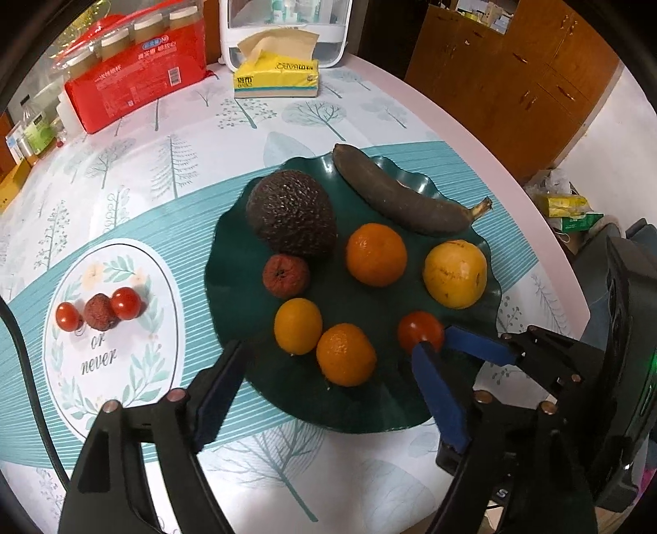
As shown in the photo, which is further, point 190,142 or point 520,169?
point 520,169

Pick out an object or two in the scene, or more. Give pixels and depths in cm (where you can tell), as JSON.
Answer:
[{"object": "small orange mandarin", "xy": [346, 354], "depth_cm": 14.0}, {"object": "white oval mat", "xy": [103, 370]}]

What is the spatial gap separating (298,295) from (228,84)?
444 millimetres

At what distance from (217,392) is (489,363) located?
0.217 metres

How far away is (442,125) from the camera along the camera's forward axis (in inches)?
13.88

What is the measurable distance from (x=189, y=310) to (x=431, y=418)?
8.12 inches

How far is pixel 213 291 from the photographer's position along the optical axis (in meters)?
0.159

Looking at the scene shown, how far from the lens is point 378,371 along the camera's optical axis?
16.6cm

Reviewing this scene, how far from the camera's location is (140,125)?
277 mm

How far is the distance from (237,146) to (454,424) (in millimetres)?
319

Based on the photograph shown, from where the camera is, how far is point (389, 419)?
0.139m

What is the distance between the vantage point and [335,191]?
227mm

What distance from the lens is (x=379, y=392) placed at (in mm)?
155

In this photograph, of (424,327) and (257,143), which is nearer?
(424,327)

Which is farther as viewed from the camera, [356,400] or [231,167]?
[231,167]

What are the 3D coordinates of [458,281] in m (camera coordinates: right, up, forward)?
(0.092, -0.003, 0.161)

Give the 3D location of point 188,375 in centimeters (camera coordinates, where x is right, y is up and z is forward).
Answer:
(-10.2, -7.1, 15.5)

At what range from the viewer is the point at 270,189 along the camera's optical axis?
0.157m
